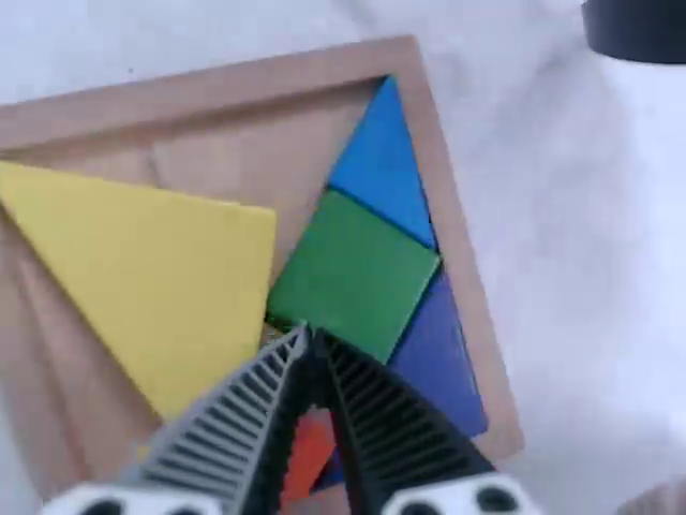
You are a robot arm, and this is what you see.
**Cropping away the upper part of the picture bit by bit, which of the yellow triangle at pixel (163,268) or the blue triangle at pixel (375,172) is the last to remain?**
The yellow triangle

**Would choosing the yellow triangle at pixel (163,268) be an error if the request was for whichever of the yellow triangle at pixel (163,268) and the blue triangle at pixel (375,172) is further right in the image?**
Yes

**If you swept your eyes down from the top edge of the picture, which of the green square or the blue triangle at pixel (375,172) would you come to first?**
The blue triangle

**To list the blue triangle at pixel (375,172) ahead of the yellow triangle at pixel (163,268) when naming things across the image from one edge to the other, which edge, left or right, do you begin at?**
Right

